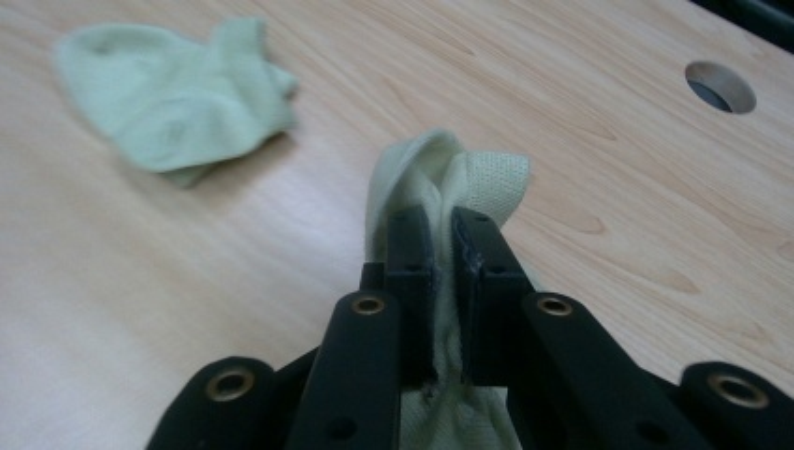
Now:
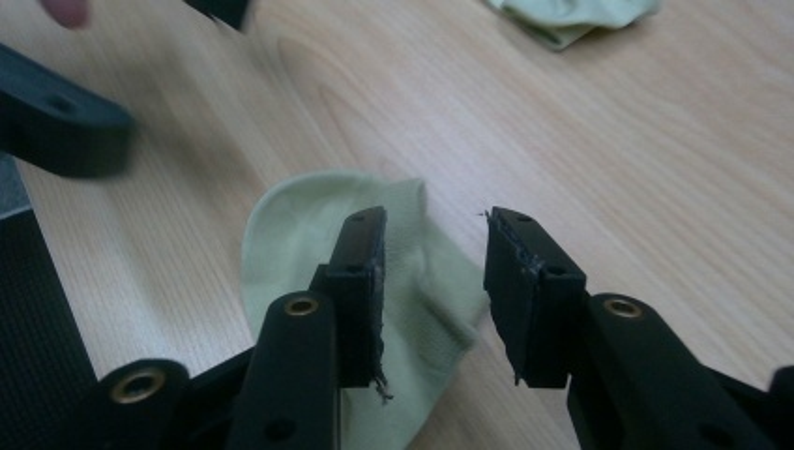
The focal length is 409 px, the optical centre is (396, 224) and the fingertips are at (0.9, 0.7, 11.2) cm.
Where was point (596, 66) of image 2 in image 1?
[232, 198]
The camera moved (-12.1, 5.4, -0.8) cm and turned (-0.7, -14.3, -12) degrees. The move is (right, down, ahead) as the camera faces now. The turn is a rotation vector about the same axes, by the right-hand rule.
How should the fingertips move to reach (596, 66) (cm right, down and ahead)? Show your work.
In image 1: (232, 198)
Lens distortion: small
With the camera's turn undone = (232, 198) rotated by (0.7, 14.3, 12) degrees = (350, 174)
Parallax in x = 350 - 596 = -246 px
Pixels from centre = 350 - 396 = -46 px
Depth = (focal length * move right - pixels from centre * move ahead) / parallax = (409 * (-12.1) - (-46) * (-0.8)) / (-246) = (-4948.9 - 36.8) / (-246) = -4985.7 / (-246) = 20.3 cm
Right of the camera = (x - centre x) * depth / focal length = (596 - 396) * 20.3 / 409 = 9.9 cm
Down from the camera = (y - centre y) * depth / focal length = (66 - 224) * 20.3 / 409 = -7.8 cm
Offset = (right, down, depth) - fingertips = (9.9, -7.8, 20.3) - (0.9, 0.7, 11.2) = (9.0, -8.5, 9.1) cm
Would closing now pinch that exact spot? no
